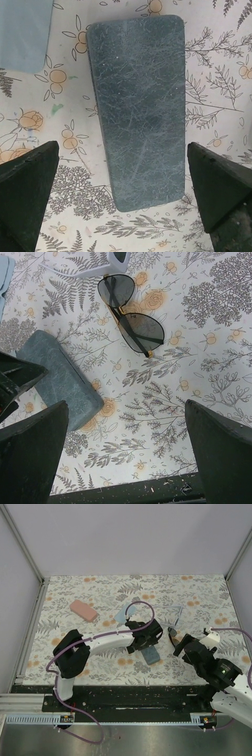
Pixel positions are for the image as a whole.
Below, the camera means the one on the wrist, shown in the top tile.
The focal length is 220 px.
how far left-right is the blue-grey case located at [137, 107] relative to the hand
11 millimeters to the right
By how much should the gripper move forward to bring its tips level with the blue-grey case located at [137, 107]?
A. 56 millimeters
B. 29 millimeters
B.
